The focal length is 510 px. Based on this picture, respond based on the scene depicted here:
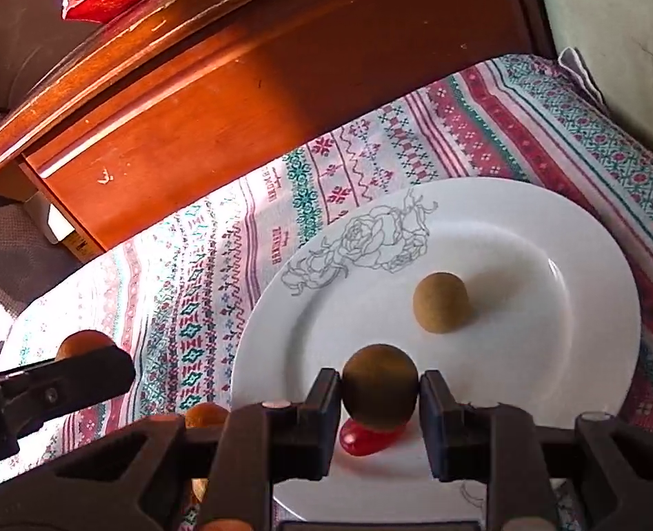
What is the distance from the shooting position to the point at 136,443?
0.269 feet

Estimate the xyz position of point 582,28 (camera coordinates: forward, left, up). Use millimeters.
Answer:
(295, -173, 165)

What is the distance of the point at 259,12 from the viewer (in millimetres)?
334

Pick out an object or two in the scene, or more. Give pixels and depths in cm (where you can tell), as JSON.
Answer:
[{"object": "red tomato", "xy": [363, 438]}, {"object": "brownish round fruit", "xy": [380, 385], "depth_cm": 13.8}]

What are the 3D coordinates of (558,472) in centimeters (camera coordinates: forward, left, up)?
(8.2, -4.2, -3.8)

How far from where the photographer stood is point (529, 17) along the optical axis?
0.347 metres

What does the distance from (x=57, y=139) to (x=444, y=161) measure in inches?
12.58

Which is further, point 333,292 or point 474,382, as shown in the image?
point 333,292

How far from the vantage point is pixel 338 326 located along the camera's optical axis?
27.6 centimetres

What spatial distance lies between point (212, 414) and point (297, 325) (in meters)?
0.071

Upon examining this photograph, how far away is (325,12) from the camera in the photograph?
0.337m

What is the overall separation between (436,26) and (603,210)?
19.8 centimetres

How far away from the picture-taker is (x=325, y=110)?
0.394m

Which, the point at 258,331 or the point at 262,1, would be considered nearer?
the point at 258,331

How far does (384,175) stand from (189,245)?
0.169 m

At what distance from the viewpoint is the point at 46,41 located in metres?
0.709

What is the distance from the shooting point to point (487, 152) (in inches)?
12.28

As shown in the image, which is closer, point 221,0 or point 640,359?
point 640,359
